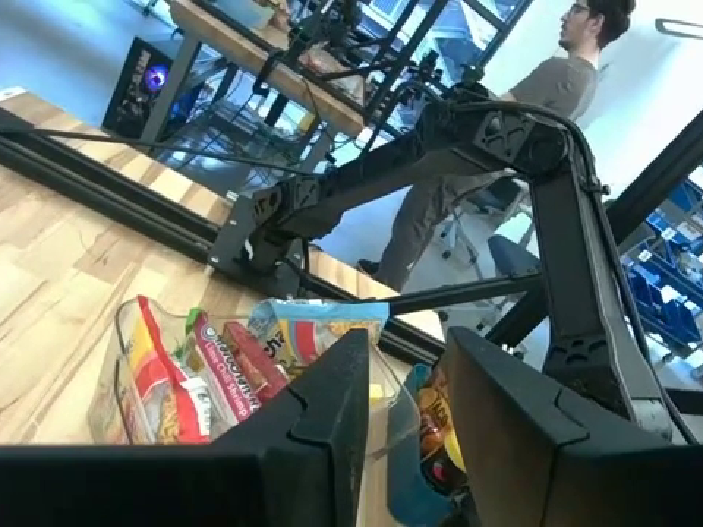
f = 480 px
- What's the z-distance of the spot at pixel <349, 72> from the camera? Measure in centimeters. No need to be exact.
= 186
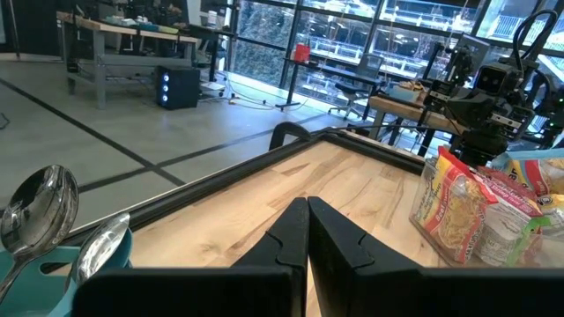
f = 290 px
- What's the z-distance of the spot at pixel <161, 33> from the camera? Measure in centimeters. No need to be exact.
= 330
